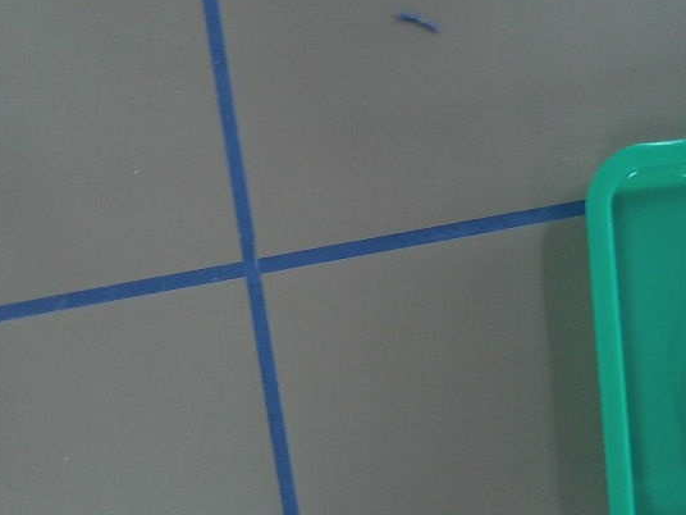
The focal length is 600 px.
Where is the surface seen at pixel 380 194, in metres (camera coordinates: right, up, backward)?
(0.024, 0.041, -0.383)

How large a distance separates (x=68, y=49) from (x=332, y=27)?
0.559 feet

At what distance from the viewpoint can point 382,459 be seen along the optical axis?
382 mm

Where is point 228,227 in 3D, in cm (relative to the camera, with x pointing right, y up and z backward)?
(-7.4, 1.9, -38.3)

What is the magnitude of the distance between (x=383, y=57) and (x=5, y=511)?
0.382 meters

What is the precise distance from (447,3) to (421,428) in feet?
0.896

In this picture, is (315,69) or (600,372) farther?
(315,69)

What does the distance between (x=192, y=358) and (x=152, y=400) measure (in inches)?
1.47

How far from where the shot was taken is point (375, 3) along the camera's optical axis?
0.383 m

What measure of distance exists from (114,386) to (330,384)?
139 millimetres

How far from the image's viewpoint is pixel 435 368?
0.382 m

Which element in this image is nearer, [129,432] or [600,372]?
[600,372]

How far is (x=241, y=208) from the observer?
1.255 feet

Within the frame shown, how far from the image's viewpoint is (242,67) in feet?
1.257

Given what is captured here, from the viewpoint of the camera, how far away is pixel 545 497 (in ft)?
1.254

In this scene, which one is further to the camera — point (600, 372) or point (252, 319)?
point (252, 319)

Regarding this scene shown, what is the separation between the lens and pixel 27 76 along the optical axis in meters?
0.383

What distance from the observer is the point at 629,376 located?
379mm

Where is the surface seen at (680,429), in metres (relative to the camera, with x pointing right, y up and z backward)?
(0.215, -0.110, -0.380)

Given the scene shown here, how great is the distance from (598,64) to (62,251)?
365mm

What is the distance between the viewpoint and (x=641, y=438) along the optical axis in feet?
1.244
